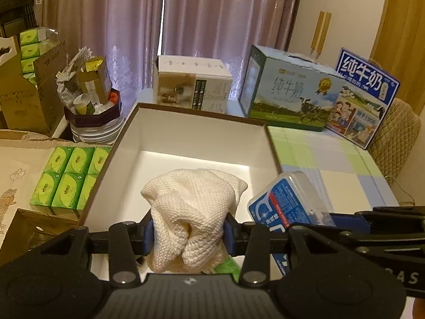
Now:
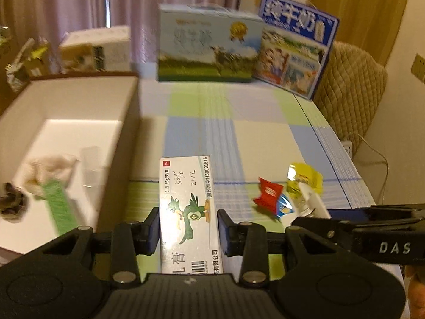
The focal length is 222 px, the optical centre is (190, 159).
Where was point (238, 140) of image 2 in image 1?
[327, 189]
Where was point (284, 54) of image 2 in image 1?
[351, 108]
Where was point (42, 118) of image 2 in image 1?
[139, 149]
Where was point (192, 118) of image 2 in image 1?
[289, 166]
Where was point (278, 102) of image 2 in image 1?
[345, 152]
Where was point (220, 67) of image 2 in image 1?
[302, 116]
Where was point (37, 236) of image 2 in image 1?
hidden
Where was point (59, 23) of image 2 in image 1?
[107, 36]
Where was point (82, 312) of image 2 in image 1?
on the gripper
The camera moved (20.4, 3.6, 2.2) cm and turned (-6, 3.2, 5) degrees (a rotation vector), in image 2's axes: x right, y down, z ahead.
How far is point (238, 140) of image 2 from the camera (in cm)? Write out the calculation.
Same point in image 1: (327, 189)
Lens distortion: too large to triangulate
Depth by eye ≈ 44.9 cm
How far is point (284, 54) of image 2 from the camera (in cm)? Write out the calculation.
Same point in image 1: (351, 108)
Lens distortion: too large to triangulate
Depth by eye ≈ 55.5 cm
